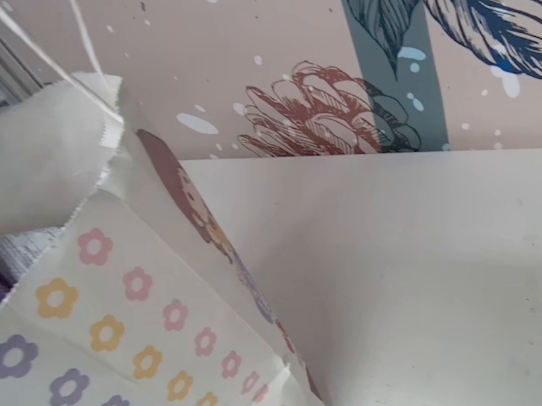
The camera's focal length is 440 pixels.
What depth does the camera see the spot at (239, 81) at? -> 60.4 cm.
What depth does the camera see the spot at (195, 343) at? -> 21.8 cm.
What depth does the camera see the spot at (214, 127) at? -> 68.4 cm.
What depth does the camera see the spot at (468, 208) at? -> 42.3 cm.
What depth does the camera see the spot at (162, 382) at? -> 20.6 cm.
